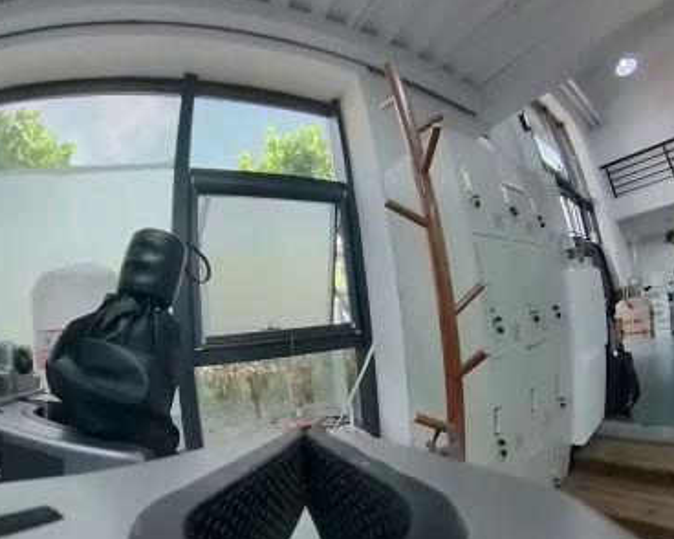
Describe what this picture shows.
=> A wide-angle indoor view shows large dark-framed windows, a black fabric-covered object, a wooden coat stand and a bank of pale lockers, with part of a gripper at the bottom.
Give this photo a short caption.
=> Coat stand between windows and lockers
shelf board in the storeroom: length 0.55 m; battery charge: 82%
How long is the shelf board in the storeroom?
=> The shelf board is 0.55 m long.
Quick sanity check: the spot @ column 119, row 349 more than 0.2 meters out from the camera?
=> no
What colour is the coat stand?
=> The coat stand is reddish-brown.
